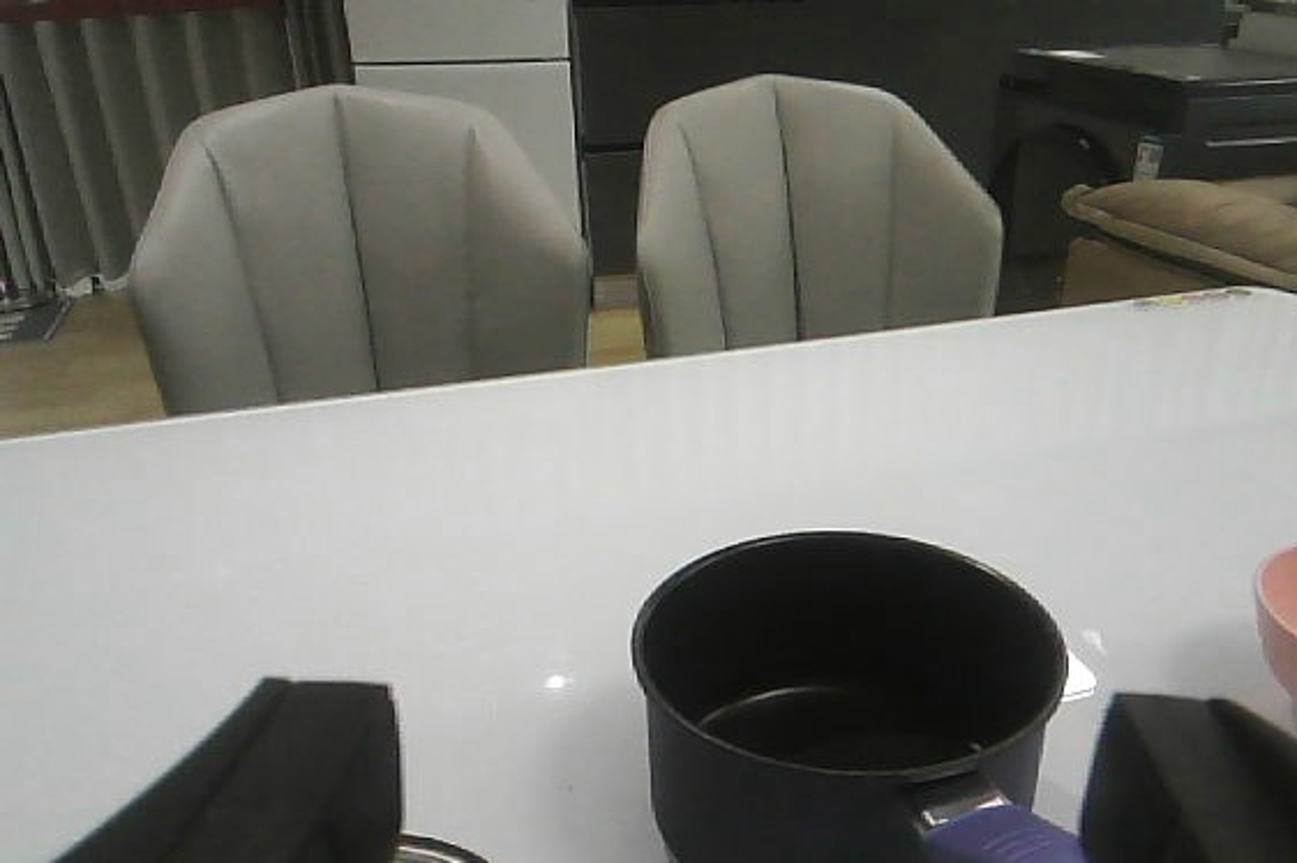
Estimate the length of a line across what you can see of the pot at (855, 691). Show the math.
Actual span ≈ 14.2 cm
Opposite edges: (673, 854), (1037, 772)
Apparent span = √((1037 - 673)² + (854 - 772)²) = 373 px
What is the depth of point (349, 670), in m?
0.579
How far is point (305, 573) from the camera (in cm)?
66.4
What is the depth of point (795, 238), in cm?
148.0
